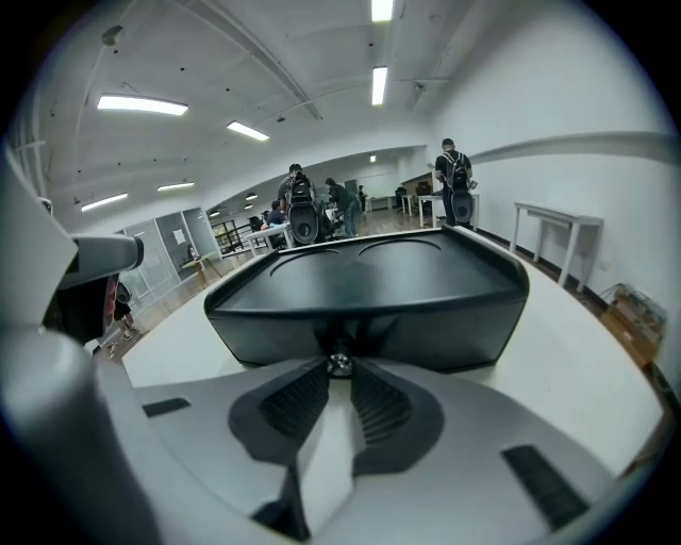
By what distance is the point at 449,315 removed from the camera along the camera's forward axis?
74mm

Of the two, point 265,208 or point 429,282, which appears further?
point 265,208

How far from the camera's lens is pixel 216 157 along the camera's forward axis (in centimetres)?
321.2

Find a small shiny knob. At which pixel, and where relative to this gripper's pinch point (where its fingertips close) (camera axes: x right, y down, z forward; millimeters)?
[338,364], offset (4, 9, -1)

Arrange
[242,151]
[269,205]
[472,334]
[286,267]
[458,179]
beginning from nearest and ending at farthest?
[472,334]
[286,267]
[458,179]
[242,151]
[269,205]

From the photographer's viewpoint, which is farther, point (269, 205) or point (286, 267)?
point (269, 205)

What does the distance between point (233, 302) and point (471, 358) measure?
190 millimetres

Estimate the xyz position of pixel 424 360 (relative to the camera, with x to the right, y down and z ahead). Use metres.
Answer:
(0.055, 0.057, 0.096)

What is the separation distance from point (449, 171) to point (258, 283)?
2.631 m

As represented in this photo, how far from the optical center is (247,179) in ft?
12.454

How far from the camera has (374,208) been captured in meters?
5.275

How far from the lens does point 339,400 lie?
10.4 cm

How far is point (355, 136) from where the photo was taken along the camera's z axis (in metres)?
3.307

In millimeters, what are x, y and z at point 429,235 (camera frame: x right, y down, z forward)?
(102, -48, 174)

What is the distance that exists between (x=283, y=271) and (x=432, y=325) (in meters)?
0.143

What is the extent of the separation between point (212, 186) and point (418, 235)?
601.7cm

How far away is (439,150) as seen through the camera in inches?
111.20

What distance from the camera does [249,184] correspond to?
12.740 ft
